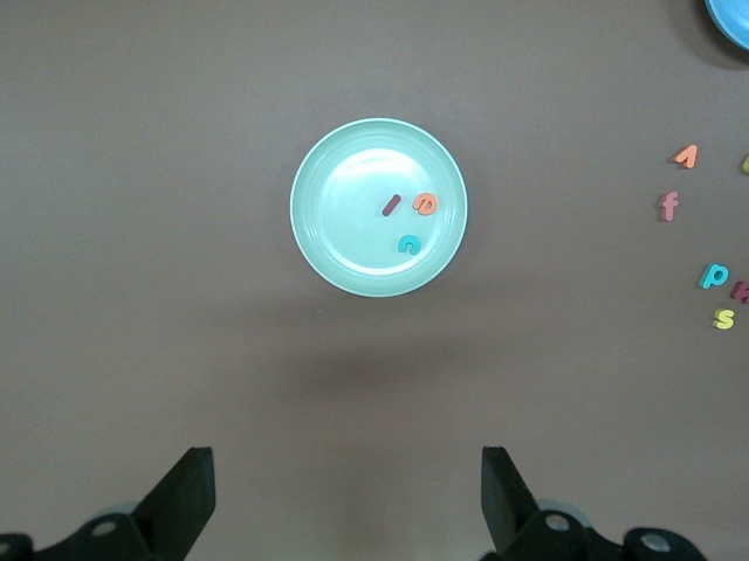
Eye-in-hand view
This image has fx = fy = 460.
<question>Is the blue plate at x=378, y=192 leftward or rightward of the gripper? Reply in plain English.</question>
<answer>Confirmed: right.</answer>
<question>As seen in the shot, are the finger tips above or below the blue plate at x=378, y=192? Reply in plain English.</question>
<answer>In the shot, the finger tips are below the blue plate at x=378, y=192.</answer>
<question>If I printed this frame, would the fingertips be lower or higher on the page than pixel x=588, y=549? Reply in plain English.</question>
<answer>In the frame, the fingertips appear higher than pixel x=588, y=549.</answer>
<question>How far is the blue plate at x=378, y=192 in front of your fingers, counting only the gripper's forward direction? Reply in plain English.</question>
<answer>Around 37.1 centimetres to go.</answer>
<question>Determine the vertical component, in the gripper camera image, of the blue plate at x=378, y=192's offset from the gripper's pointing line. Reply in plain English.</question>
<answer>Approximately 13.8 centimetres up.</answer>
